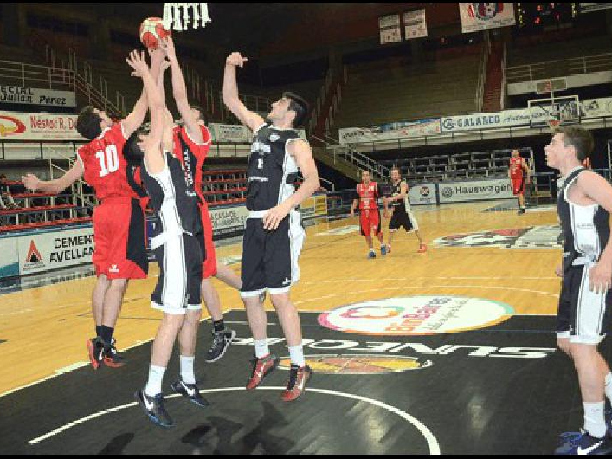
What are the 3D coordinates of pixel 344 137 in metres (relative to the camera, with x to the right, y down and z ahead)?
(1.85, -4.38, 30.96)

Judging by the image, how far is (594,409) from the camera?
3450 millimetres

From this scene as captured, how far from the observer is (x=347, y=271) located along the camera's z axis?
11.3 meters

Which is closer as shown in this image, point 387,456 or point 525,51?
point 387,456

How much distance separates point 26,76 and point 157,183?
23384 mm

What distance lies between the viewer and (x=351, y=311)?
308 inches

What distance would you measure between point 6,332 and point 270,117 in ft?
16.4

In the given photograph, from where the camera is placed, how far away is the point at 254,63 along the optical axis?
39829mm

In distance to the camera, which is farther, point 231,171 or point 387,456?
point 231,171

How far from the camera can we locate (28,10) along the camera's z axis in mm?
27446

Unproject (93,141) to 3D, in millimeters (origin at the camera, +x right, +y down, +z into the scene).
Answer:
(-1787, -737, 5494)

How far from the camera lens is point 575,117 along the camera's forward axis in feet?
86.0

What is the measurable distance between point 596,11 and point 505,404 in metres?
32.1

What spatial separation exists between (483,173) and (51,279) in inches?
851

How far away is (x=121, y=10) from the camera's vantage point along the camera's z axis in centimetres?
2927

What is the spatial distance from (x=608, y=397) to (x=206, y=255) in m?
2.90

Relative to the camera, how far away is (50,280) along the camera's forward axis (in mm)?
12303

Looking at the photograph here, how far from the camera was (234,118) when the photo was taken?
31176 mm

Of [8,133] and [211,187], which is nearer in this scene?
[8,133]

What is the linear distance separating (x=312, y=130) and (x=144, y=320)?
28.3 meters

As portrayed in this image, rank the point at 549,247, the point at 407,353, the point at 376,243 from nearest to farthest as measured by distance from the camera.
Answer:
the point at 407,353, the point at 549,247, the point at 376,243

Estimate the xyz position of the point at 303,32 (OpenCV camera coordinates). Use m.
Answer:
(-0.15, -11.82, 39.10)

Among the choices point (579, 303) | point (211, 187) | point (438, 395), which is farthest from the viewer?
point (211, 187)
